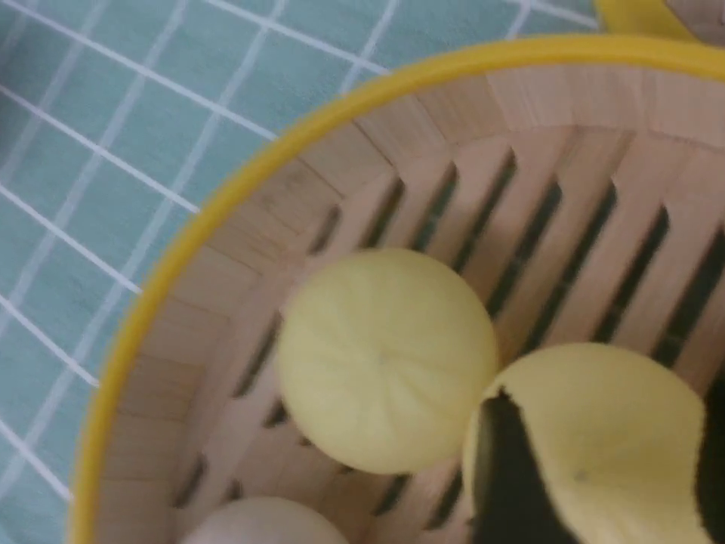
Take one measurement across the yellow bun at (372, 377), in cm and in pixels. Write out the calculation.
True size ≈ 5.4 cm
Endpoints: (335, 458), (430, 257)
Size in the image = √((430 - 335)² + (458 - 257)²) = 222 px
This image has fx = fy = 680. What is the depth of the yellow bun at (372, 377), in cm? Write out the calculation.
Distance = focal length × true size / size in the image = 680 × 5.4 / 222 = 16.5 cm
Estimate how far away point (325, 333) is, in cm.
16.2
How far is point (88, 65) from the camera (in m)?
0.311
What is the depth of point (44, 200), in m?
0.304
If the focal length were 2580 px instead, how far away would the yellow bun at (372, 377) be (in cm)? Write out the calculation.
Distance = focal length × true size / size in the image = 2580 × 5.4 / 222 = 62.8 cm
